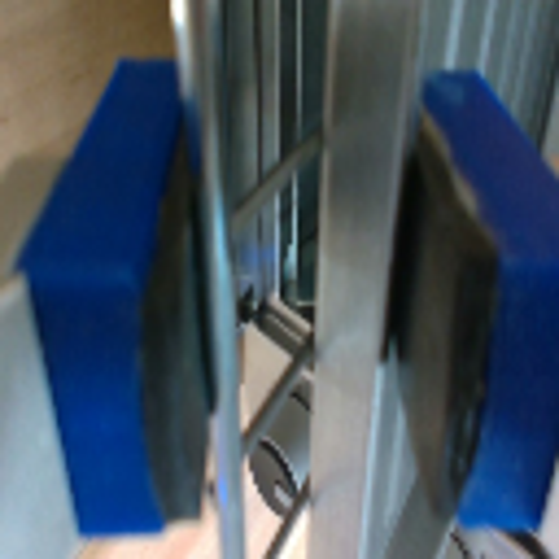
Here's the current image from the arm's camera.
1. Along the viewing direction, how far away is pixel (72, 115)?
17.3 centimeters.
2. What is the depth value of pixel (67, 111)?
17.1 centimeters.
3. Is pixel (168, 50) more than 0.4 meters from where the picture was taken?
No.
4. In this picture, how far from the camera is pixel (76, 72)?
17.0 centimeters.
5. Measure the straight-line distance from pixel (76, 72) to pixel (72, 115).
1.0 centimeters.
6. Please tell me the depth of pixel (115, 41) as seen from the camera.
17.8 centimeters.
